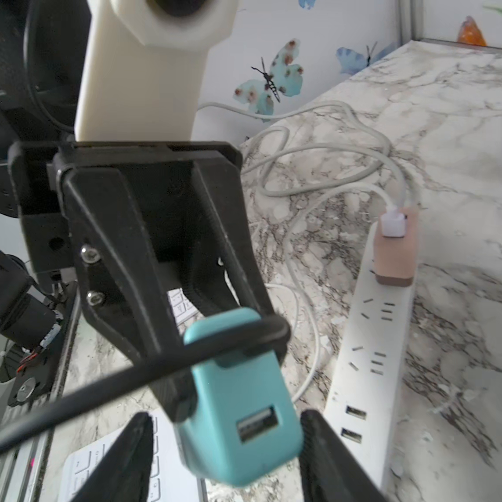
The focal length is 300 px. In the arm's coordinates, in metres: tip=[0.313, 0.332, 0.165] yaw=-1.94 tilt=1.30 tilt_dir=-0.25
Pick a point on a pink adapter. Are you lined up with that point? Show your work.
Pink adapter: at (393, 255)
Where the gripper would land, going straight down: (219, 429)
Gap right in the image ~ 0.099 m
Gap up in the image ~ 0.129 m
Image right, in the arm's axes = (cos(yaw), sin(yaw)) = (cos(-1.94), sin(-1.94)) = (-0.361, -0.933)
Image up, in the arm's axes = (-sin(yaw), cos(yaw)) = (0.933, -0.361)
Move = gap right * image right + gap up * image up = 0.099 * (-0.361, -0.933) + 0.129 * (0.933, -0.361) = (0.085, -0.139) m
New position = tip + move = (0.313, 0.332) + (0.085, -0.139) = (0.398, 0.193) m
Length of the move = sqrt(0.085**2 + (-0.139)**2) = 0.163 m
Lined up (within 0.02 m)? 0.163 >= 0.02, so no
